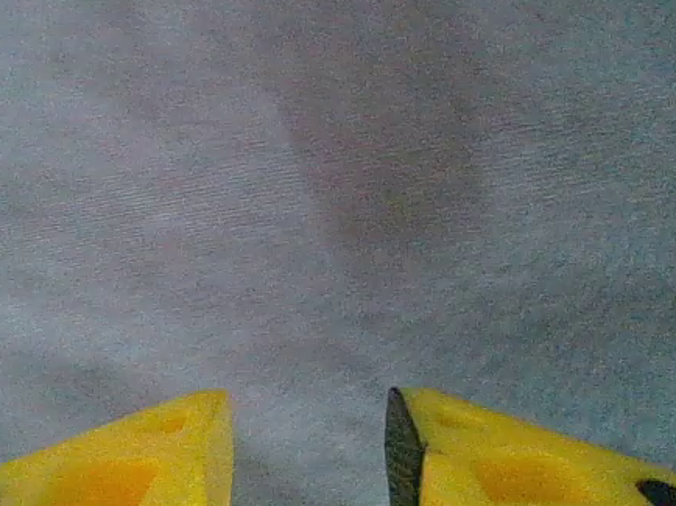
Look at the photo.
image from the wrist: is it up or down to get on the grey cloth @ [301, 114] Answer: up
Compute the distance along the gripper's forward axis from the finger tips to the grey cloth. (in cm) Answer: 2.9
